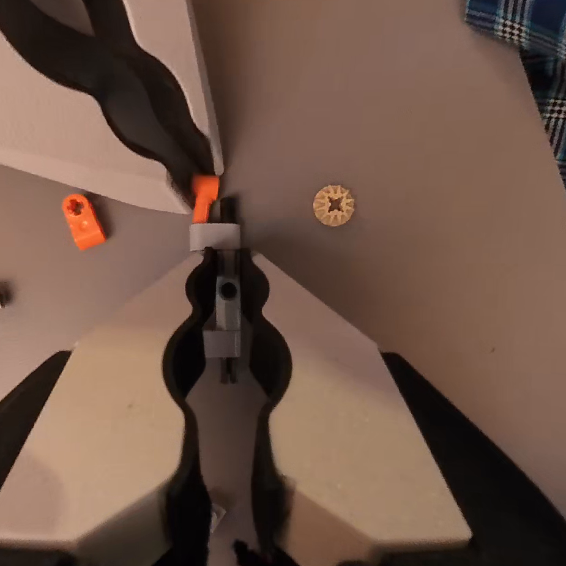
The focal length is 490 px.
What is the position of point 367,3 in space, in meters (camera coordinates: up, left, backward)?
(0.088, -0.025, -0.164)

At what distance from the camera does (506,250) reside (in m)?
0.171

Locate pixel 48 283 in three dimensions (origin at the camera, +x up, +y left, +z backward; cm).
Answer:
(0.0, 7.2, -14.3)

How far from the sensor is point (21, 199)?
5.58 inches

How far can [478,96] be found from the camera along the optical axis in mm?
170

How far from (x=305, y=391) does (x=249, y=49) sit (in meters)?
0.116

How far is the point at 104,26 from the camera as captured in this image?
110mm

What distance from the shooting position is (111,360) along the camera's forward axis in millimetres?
89

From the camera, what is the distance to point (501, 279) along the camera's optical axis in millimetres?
170

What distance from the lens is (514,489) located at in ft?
0.236

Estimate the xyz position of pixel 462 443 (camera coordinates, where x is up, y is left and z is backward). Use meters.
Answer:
(-0.025, -0.027, -0.078)

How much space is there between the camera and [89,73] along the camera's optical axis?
0.490ft

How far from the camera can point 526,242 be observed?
0.565 feet
